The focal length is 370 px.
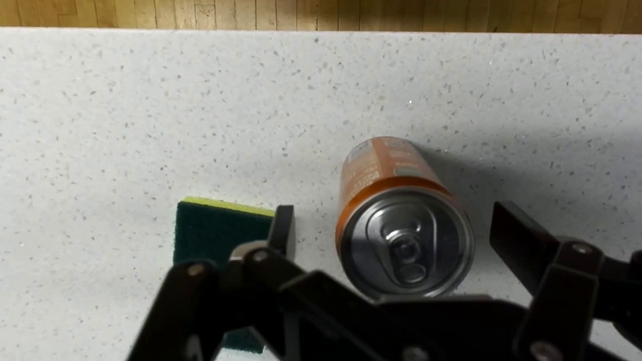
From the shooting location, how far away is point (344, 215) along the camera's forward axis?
15.7 cm

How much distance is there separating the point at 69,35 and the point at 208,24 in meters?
0.917

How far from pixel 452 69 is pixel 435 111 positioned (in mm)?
27

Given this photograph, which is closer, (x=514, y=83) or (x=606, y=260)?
(x=606, y=260)

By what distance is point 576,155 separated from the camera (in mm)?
236

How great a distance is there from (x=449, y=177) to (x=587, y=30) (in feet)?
3.575

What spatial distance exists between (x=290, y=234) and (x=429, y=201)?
5.7 cm

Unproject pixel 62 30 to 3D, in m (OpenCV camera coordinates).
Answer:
(-0.163, -0.095, 0.231)

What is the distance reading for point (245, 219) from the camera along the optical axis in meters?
0.240

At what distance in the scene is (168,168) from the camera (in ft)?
0.821

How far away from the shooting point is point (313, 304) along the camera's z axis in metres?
0.087

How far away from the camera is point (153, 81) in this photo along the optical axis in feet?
0.774

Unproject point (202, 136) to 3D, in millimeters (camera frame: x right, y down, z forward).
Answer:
(-80, -29, 243)

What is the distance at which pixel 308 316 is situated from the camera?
0.088 m

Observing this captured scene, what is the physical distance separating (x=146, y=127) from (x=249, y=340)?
0.167m

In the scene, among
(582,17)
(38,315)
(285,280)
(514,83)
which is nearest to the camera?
(285,280)

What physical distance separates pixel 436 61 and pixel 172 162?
18.3 cm

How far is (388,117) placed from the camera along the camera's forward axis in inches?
9.26

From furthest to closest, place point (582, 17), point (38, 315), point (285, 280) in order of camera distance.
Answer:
point (582, 17), point (38, 315), point (285, 280)

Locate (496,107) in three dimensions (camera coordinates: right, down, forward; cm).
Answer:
(10.9, -4.7, 23.1)

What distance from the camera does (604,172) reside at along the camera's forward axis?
238 millimetres

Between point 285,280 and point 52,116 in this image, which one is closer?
point 285,280

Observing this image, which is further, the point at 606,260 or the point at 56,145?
the point at 56,145
